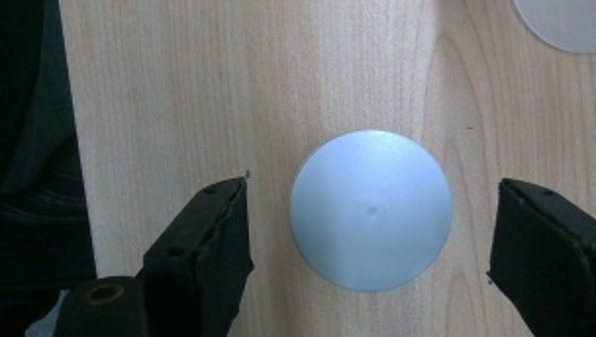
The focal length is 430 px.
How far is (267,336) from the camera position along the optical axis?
0.521 ft

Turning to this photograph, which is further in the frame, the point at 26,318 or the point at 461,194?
the point at 26,318

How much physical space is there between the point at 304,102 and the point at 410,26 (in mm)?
47

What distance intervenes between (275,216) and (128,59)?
7.5 cm

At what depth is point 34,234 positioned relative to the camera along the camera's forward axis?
293 mm

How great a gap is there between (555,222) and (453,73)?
0.295 feet

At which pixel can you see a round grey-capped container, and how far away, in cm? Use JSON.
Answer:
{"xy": [371, 210], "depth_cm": 9.9}

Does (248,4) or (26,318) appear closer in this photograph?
(248,4)

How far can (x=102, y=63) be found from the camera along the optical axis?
156 mm

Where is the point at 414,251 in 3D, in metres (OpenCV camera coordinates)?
(0.028, 0.020, 0.100)

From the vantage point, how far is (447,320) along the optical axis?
15.7 centimetres

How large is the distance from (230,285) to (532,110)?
0.420 feet

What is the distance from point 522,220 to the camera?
8.4 cm

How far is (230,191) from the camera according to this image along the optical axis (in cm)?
9.6

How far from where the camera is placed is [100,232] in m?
0.16

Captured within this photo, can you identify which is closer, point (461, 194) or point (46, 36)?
point (461, 194)

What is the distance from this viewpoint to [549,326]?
7.4 centimetres

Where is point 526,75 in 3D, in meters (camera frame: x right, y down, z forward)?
(0.085, -0.035, 0.151)
